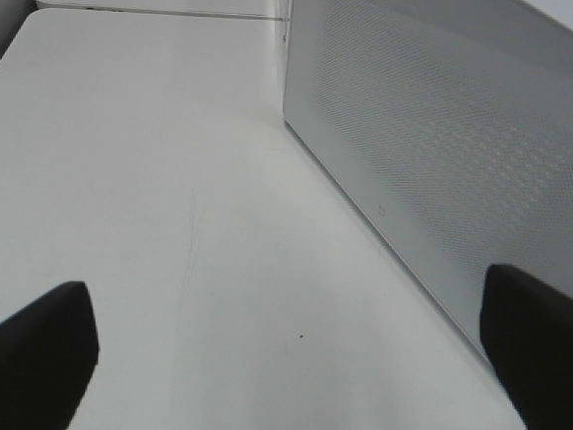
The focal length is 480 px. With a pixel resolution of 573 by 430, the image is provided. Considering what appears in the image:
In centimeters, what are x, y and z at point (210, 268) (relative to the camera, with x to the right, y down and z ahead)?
(-6.1, 4.2, 39.1)

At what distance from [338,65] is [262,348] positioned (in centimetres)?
22.3

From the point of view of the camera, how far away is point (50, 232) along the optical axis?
1.333 ft

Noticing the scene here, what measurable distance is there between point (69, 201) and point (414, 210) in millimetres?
293

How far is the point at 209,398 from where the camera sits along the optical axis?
32.8 cm

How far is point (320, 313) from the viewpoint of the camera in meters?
0.37

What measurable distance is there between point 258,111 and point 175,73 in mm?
117

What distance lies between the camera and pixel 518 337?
10.7cm

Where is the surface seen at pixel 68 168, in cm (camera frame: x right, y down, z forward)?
(-20.2, -4.3, 45.4)

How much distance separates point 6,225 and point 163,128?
0.17 meters

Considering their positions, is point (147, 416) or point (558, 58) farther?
point (147, 416)

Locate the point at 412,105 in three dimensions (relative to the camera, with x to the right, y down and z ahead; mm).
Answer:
(82, -72, 316)

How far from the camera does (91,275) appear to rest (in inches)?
15.07

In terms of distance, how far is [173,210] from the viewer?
42.8cm

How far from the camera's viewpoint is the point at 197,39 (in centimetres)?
59.8

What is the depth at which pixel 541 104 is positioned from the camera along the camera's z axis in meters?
0.23

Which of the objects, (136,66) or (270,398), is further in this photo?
(136,66)

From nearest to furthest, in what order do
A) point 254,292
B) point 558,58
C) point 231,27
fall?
point 558,58
point 254,292
point 231,27

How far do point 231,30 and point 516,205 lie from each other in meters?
0.46

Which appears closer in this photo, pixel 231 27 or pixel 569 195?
pixel 569 195

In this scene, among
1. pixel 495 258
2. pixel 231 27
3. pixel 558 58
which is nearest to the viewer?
pixel 558 58

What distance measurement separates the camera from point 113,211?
424 millimetres

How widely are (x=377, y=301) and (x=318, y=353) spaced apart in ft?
0.21
